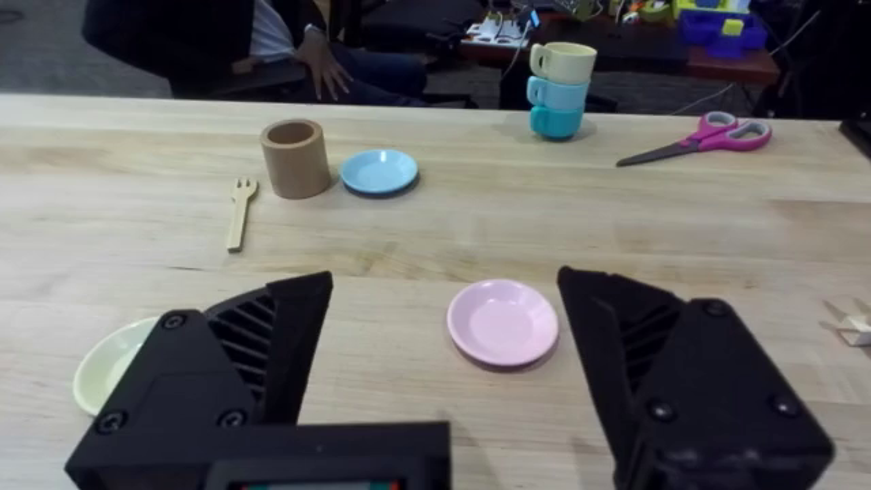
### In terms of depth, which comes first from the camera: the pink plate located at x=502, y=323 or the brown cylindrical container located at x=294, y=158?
the pink plate

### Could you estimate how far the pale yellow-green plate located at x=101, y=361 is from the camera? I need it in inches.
13.2 inches

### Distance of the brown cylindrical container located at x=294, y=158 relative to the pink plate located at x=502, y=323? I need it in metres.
0.246 metres

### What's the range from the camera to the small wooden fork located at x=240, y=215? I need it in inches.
18.4 inches

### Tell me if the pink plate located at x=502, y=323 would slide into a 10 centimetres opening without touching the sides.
yes

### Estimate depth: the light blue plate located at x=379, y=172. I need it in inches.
20.4 inches

